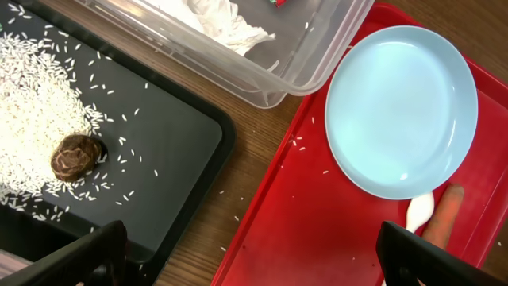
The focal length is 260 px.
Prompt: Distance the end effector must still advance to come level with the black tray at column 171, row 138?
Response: 16.0 cm in the pointing direction.

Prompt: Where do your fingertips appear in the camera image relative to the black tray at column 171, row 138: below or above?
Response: The fingertips appear below the black tray at column 171, row 138 in the camera image.

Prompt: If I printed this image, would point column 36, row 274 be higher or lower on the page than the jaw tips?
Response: In the image, point column 36, row 274 appears lower than the jaw tips.

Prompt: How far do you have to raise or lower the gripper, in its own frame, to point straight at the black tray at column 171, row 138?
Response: Move 3.5 cm down.

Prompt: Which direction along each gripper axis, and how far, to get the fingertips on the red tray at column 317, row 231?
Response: The gripper should go 7.2 cm right, 14.3 cm down and 14.6 cm forward.

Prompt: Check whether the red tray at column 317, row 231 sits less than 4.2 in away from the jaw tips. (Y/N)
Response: N

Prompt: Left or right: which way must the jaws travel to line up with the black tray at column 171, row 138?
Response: Left, judging by the image.

